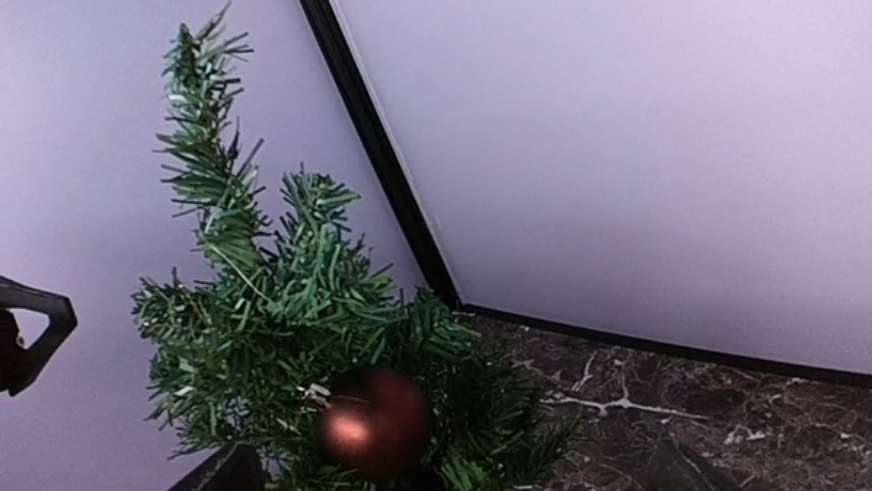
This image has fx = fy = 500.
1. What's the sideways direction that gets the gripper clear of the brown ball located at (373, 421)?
right
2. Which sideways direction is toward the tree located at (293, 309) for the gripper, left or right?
left
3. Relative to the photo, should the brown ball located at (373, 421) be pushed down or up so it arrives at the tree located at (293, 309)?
up
